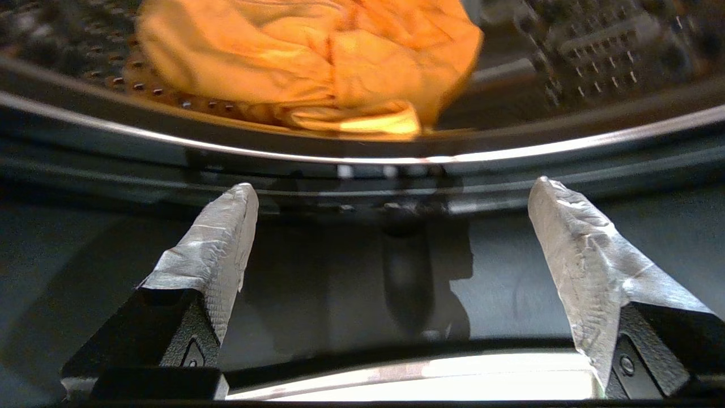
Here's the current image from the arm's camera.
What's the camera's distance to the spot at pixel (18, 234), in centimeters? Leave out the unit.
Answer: 18.1
